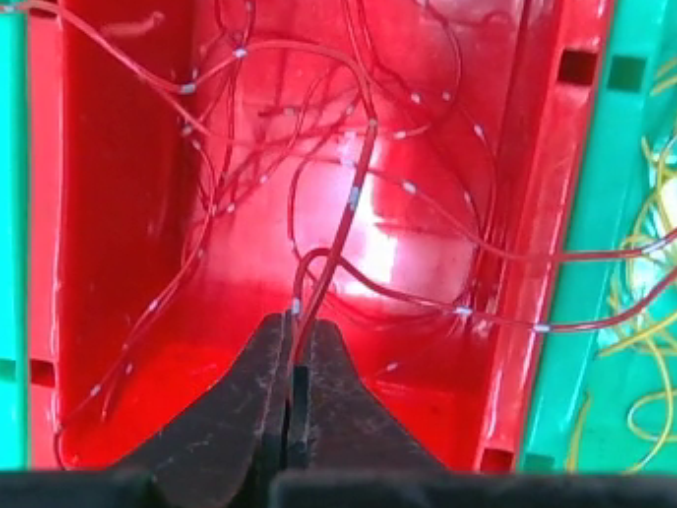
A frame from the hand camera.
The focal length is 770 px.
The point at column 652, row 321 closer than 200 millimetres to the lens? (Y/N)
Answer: N.
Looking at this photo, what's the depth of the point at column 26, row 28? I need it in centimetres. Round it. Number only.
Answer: 16
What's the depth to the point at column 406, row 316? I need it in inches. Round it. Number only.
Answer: 10
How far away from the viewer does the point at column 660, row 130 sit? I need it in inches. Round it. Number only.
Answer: 9
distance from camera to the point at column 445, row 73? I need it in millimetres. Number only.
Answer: 225
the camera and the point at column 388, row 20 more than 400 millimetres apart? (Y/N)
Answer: N.
